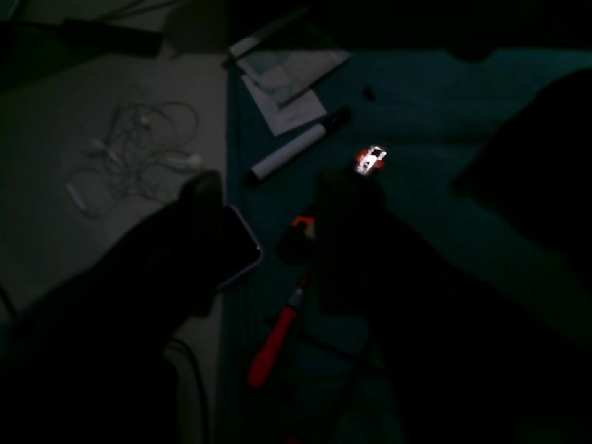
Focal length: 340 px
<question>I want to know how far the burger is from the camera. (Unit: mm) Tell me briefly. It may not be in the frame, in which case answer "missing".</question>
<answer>missing</answer>
